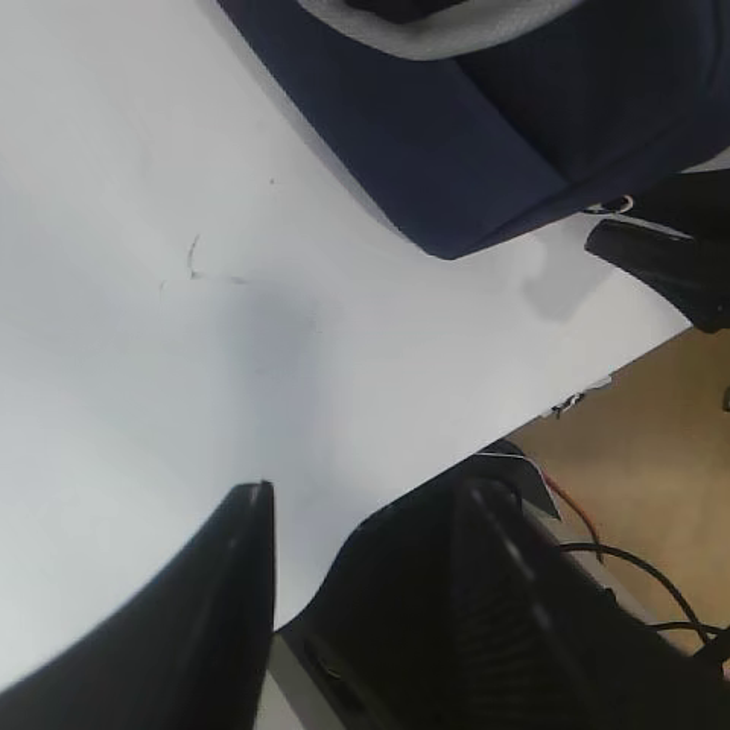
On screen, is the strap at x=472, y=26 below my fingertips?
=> no
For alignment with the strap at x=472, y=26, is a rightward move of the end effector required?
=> yes
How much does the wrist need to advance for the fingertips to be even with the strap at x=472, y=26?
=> 14.5 cm
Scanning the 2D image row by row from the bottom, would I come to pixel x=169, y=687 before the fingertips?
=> yes
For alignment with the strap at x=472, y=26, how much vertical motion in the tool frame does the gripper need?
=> up 8.3 cm
